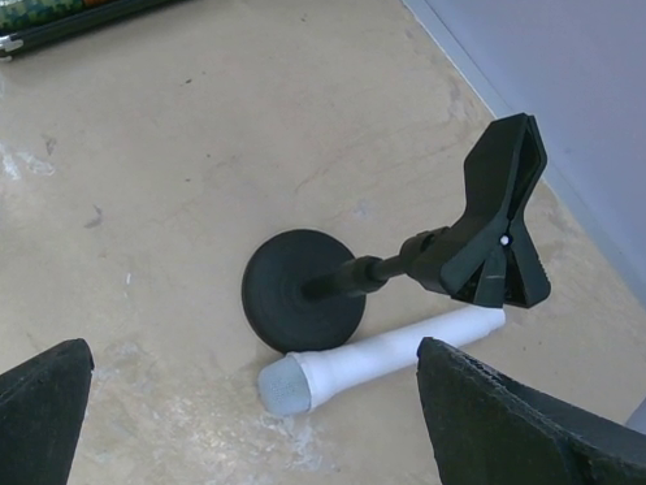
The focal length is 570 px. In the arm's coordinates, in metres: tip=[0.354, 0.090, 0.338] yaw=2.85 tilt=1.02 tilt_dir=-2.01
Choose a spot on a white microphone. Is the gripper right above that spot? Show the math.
White microphone: at (302, 379)
Spot straight below the gripper: (160, 388)
Offset right in the picture ≈ 0.104 m
Offset up in the picture ≈ 0.007 m
Picture right, in the arm's axes = (cos(yaw), sin(yaw)) = (cos(2.85), sin(2.85)) = (-0.958, 0.287)
Picture up, in the arm's axes = (-sin(yaw), cos(yaw)) = (-0.287, -0.958)
Move = offset right * picture right + offset up * picture up = 0.104 * (-0.958, 0.287) + 0.007 * (-0.287, -0.958) = (-0.102, 0.023) m
New position = tip + move = (0.354, 0.090) + (-0.102, 0.023) = (0.252, 0.113) m
Distance to move = sqrt((-0.102)^2 + 0.023^2) = 0.105 m
Lined up (within 0.02 m)? 0.105 >= 0.02, so no
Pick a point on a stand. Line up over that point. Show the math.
Stand: at (471, 260)
Spot straight below the gripper: (160, 388)
Offset right in the picture ≈ 0.103 m
Offset up in the picture ≈ 0.050 m
Picture right, in the arm's axes = (cos(yaw), sin(yaw)) = (cos(2.85), sin(2.85)) = (-0.958, 0.287)
Picture up, in the arm's axes = (-sin(yaw), cos(yaw)) = (-0.287, -0.958)
Move = offset right * picture right + offset up * picture up = 0.103 * (-0.958, 0.287) + 0.050 * (-0.287, -0.958) = (-0.113, -0.018) m
New position = tip + move = (0.354, 0.090) + (-0.113, -0.018) = (0.241, 0.072) m
Distance to move = sqrt((-0.113)^2 + (-0.018)^2) = 0.114 m
Lined up before moving (within 0.02 m)? 0.114 >= 0.02, so no
